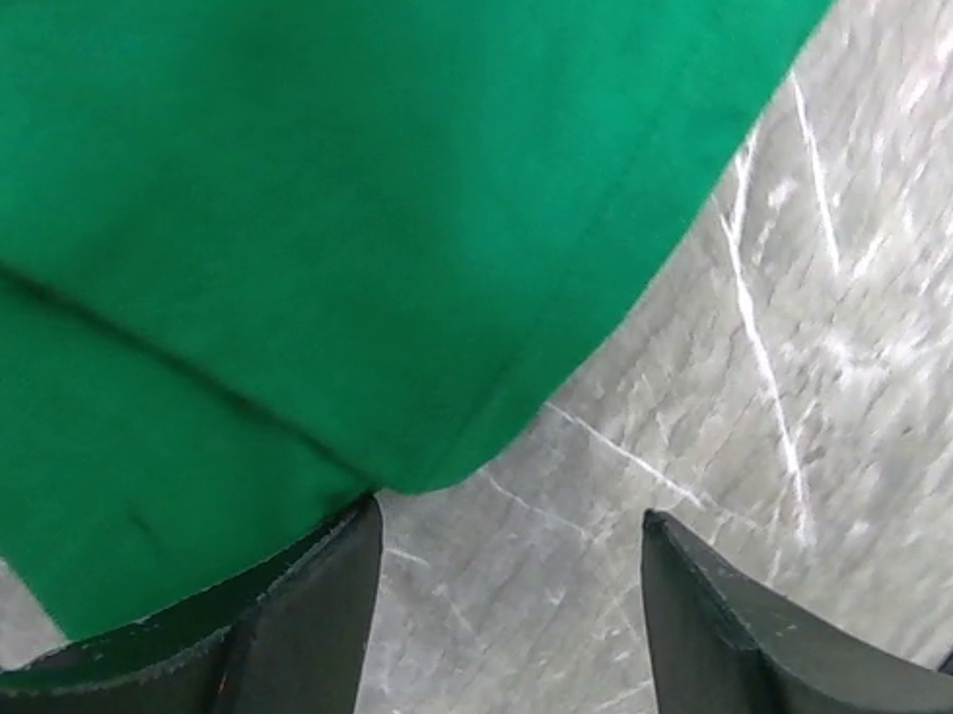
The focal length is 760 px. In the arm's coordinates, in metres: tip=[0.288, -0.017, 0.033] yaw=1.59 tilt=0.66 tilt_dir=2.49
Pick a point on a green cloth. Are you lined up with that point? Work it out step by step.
Green cloth: at (281, 230)
Spot straight below the gripper: (461, 471)
Offset right in the image: about -0.036 m
Offset up in the image: about 0.057 m
Image right, in the arm's axes = (cos(yaw), sin(yaw)) = (cos(1.59), sin(1.59)) = (-0.019, 1.000)
Image up, in the arm's axes = (-sin(yaw), cos(yaw)) = (-1.000, -0.019)
Move = offset right * image right + offset up * image up = -0.036 * (-0.019, 1.000) + 0.057 * (-1.000, -0.019) = (-0.056, -0.037) m
Target = tip + move = (0.288, -0.017) + (-0.056, -0.037) = (0.232, -0.054) m
Distance to move = sqrt((-0.056)^2 + (-0.037)^2) = 0.067 m
Lined up (within 0.02 m)? 0.067 >= 0.02, so no
